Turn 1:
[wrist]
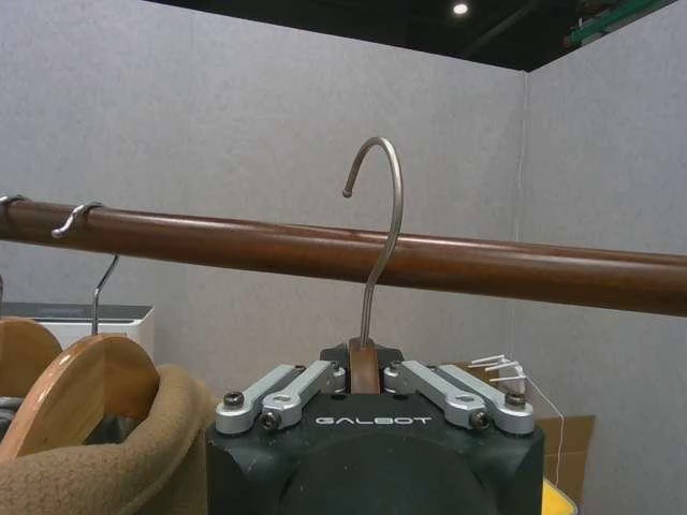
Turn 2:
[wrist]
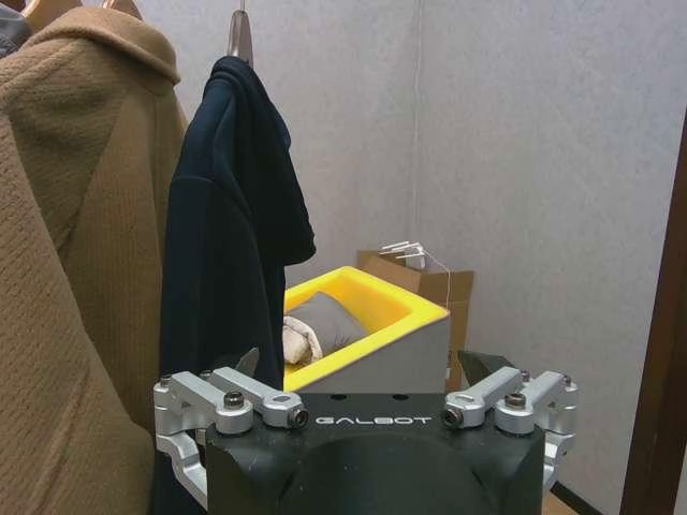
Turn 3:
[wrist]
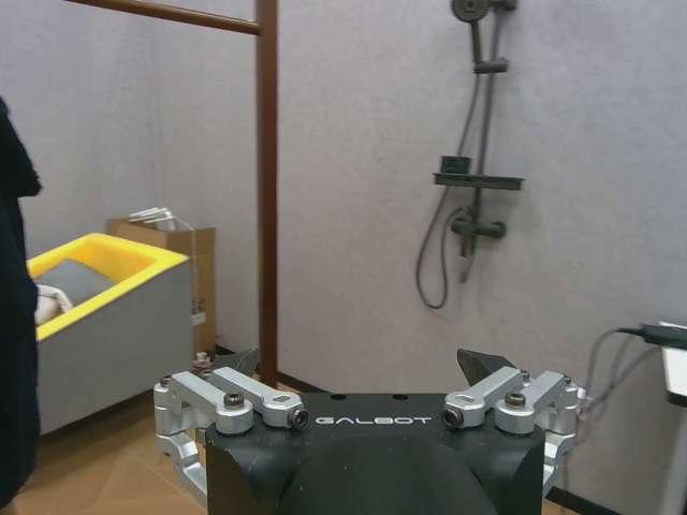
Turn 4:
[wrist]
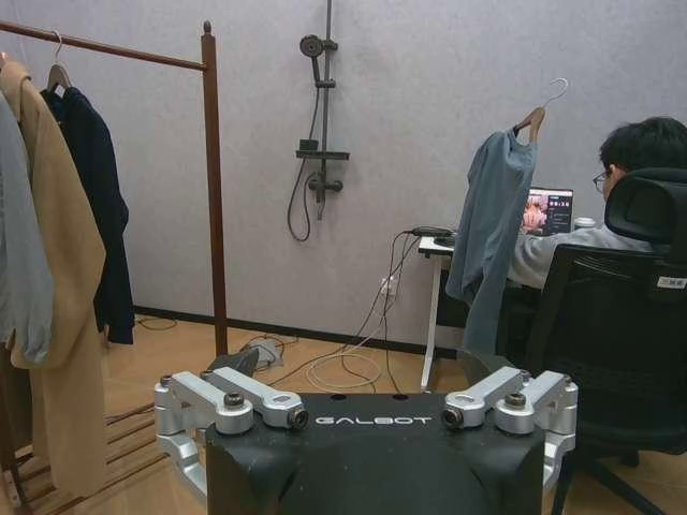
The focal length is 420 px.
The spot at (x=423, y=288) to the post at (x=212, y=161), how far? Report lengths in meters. approx 1.37 metres
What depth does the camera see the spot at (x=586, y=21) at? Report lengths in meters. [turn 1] Approximately 3.83 metres.
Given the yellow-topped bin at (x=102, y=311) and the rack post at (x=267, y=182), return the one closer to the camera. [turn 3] The rack post, by the look of it.
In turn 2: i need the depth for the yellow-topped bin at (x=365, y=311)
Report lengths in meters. Its depth is about 1.81 metres.
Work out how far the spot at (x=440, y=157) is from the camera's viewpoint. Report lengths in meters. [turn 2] Estimated at 2.13 metres.
